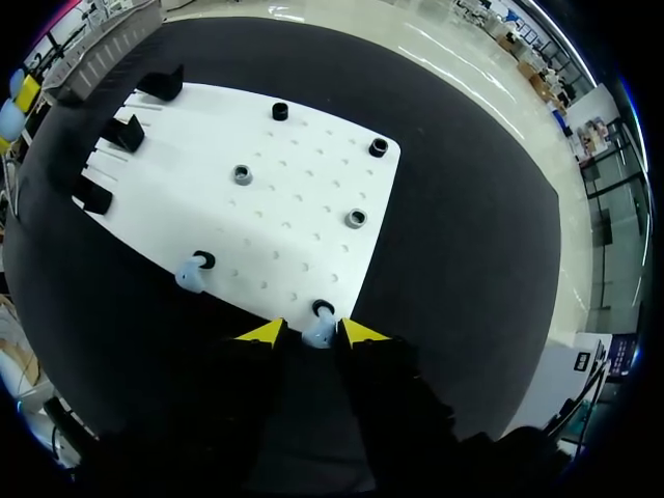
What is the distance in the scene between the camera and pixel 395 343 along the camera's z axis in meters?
0.083

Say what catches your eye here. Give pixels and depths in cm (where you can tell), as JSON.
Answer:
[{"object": "earbud", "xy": [320, 330]}, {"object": "white board", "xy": [301, 197], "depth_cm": 14.5}]

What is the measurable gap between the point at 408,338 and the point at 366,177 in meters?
0.124

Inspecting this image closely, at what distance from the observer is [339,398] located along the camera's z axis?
0.130 meters

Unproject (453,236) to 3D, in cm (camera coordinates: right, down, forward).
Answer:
(11.3, -0.6, 16.1)

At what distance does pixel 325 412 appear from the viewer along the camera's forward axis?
126 mm

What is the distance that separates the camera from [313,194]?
147 millimetres

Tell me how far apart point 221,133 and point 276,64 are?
0.102 m

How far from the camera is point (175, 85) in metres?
0.125

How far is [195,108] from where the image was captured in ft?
0.473

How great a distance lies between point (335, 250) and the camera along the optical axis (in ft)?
0.470

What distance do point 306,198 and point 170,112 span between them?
0.515ft

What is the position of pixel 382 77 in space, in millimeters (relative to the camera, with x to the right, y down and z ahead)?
(67, -178, 180)

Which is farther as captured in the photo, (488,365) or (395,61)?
(395,61)

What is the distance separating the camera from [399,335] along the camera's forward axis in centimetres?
14.2

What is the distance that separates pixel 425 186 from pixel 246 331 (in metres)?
0.175

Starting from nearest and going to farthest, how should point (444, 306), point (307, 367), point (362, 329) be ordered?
point (362, 329), point (307, 367), point (444, 306)
